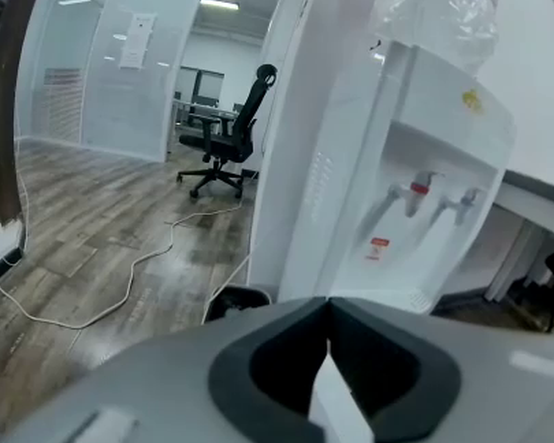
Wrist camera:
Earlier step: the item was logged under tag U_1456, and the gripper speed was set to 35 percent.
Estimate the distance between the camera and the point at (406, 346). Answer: 2.2in
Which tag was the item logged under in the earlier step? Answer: The item was logged under tag U_1456.
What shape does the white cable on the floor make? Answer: A long, winding curve
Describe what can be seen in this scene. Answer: A white water dispenser with two taps stands on the right, with the gripper at the bottom of the view. To the left, a white cable runs across a wood-look floor near glass partitions. A black office chair stands by the opening to another room.
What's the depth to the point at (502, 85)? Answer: 13.1in
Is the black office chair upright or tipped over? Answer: Upright
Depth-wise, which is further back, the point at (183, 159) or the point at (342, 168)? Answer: The point at (183, 159)
